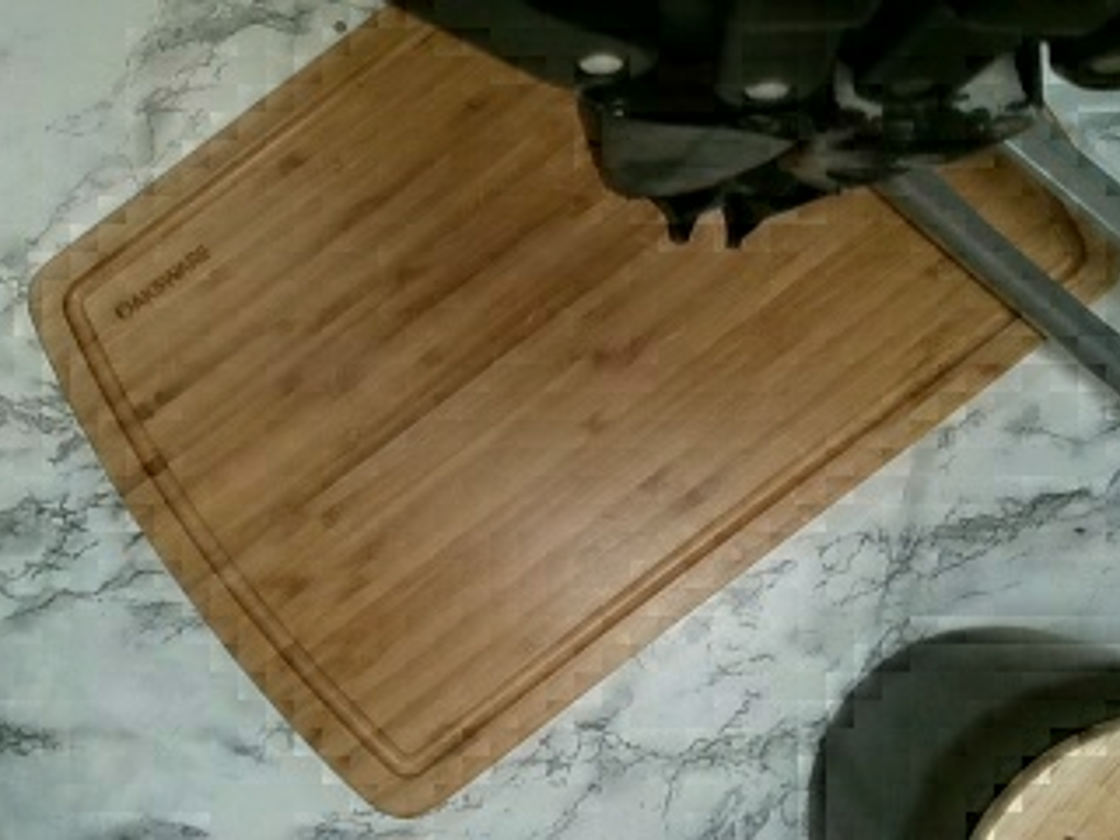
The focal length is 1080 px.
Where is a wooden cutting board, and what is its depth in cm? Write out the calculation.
Pixel: (551, 435)
Opposite edges: (306, 70), (706, 593)
Size in the image = √((706 - 306)² + (593 - 70)²) = 658 px
Actual size ≈ 29.5 cm
Distance from the camera = focal length × actual size / size in the image = 1080 × 29.5 / 658 = 48.4 cm
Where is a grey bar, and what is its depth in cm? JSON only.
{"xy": [1058, 316], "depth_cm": 44.0}
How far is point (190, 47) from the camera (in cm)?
50.9
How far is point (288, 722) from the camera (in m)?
0.464
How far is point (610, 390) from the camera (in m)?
0.467
